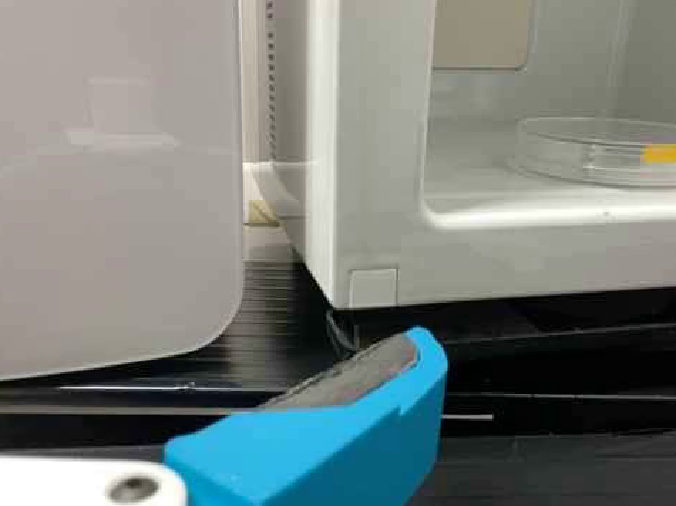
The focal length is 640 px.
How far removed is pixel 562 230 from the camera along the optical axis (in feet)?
0.809

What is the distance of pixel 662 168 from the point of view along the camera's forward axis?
10.94 inches

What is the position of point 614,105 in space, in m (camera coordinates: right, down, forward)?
(0.212, -0.113, 0.501)

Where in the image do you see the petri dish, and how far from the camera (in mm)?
[616,154], 280 mm

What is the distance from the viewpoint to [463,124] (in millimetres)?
478

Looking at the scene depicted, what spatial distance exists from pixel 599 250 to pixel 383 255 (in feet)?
0.288

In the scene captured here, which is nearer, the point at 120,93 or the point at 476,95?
the point at 120,93

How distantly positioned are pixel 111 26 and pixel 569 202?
18.2 centimetres

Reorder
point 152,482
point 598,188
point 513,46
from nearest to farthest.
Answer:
point 152,482 → point 598,188 → point 513,46

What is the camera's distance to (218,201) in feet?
0.808

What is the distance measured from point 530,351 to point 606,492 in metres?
0.060

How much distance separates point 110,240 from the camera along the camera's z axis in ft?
0.797

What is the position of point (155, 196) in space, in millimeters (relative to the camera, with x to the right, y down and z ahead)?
(-68, -21, 241)

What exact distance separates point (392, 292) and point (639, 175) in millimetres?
125

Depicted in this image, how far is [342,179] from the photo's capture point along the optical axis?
0.221 m

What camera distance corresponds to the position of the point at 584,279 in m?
0.256

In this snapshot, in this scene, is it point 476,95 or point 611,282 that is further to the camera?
point 476,95

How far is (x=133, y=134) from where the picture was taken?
23.1cm
